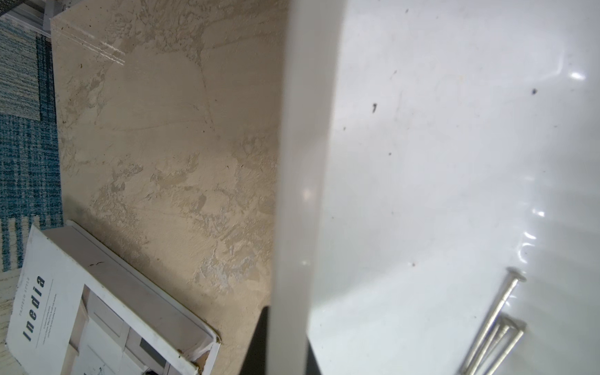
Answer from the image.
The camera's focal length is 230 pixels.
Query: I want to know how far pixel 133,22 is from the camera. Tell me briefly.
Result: Approximately 27 cm.
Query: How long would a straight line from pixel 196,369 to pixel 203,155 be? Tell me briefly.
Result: approx 19 cm
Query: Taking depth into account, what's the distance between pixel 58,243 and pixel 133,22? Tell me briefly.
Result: Looks like 27 cm.
